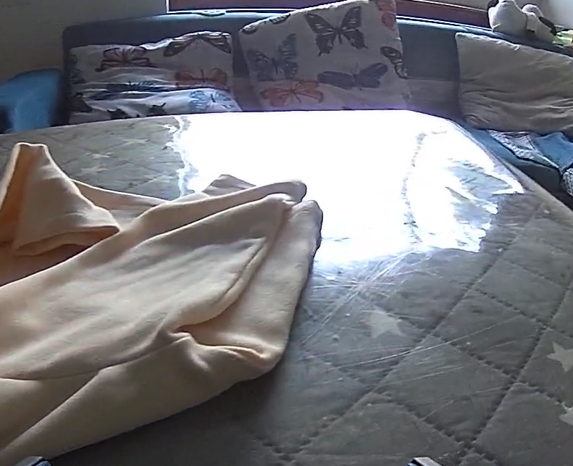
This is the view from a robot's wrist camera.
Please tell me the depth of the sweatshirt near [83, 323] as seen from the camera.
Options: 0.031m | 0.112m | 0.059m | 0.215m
0.215m
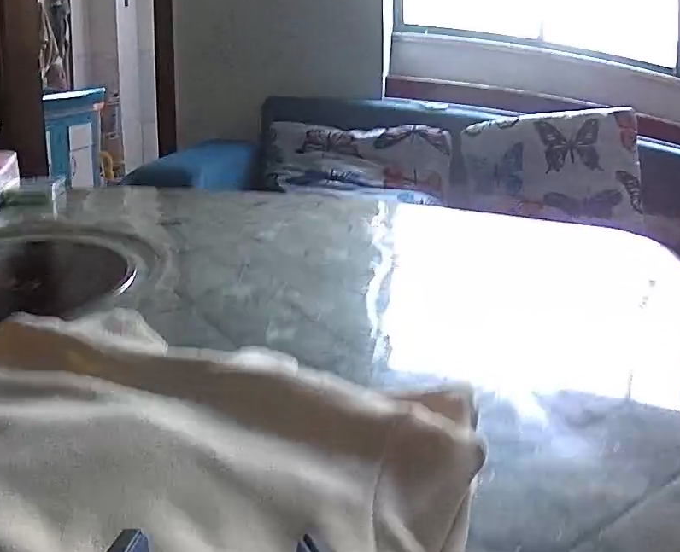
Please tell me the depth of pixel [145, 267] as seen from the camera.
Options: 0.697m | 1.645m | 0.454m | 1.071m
0.454m
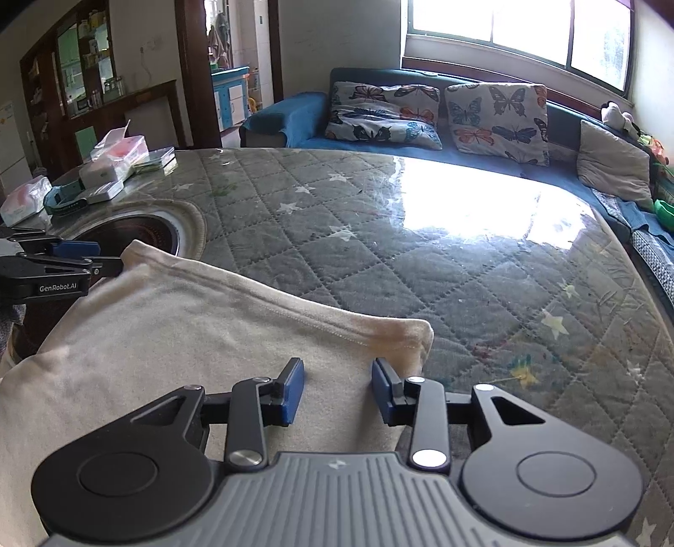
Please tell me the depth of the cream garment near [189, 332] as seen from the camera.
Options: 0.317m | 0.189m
0.189m
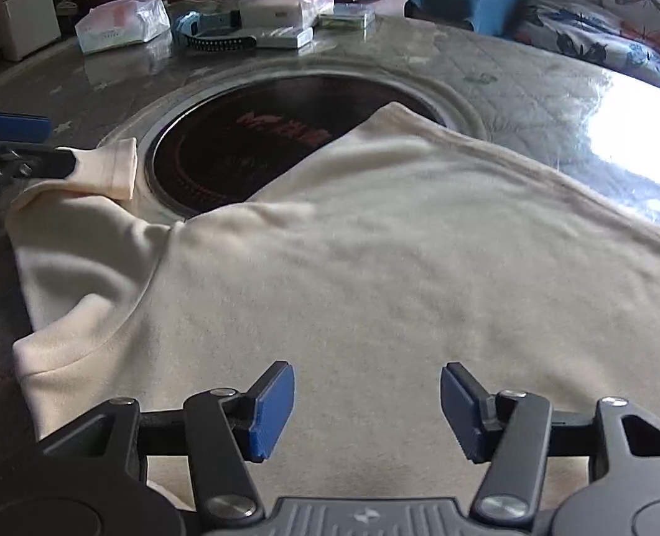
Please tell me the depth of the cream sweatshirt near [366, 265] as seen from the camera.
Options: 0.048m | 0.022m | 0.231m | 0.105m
0.231m
